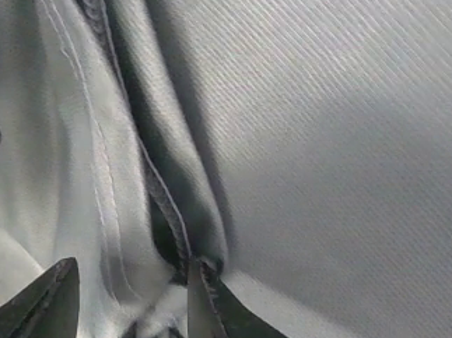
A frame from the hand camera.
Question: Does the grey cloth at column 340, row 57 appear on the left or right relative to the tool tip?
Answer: Right.

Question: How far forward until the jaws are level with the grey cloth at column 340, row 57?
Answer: 1 cm.

